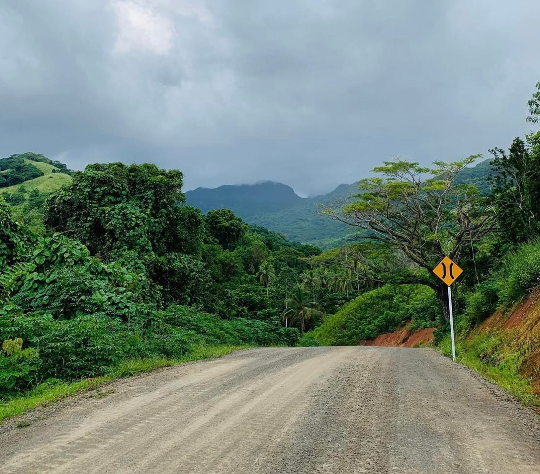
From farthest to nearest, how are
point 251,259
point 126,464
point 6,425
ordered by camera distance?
point 251,259
point 6,425
point 126,464

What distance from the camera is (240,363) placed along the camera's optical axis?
29.8ft

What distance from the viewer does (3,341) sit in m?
6.79

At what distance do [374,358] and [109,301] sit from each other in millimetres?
7083

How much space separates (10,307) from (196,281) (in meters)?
9.41

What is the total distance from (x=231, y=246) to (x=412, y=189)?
47.8m

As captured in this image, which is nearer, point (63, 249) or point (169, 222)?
point (63, 249)

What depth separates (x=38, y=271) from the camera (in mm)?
11461

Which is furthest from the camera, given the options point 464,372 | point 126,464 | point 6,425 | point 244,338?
point 244,338

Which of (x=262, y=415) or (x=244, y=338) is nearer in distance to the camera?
(x=262, y=415)

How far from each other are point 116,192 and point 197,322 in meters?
7.39

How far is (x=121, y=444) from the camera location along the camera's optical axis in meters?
3.82

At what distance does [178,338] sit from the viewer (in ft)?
34.9

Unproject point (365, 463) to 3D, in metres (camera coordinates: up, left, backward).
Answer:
(-1.93, -0.81, -3.34)

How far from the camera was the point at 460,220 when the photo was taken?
18.4 m

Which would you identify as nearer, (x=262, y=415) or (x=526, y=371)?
(x=262, y=415)

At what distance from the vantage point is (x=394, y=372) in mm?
7742

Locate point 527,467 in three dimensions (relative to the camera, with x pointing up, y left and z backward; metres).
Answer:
(-1.95, -2.18, -3.32)

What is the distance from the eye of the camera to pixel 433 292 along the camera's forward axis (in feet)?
101

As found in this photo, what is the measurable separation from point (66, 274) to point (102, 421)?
22.3 feet

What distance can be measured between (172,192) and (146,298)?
7.43 metres

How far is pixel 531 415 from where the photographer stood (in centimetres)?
479

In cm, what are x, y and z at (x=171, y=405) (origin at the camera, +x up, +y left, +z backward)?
(-225, 132, -525)
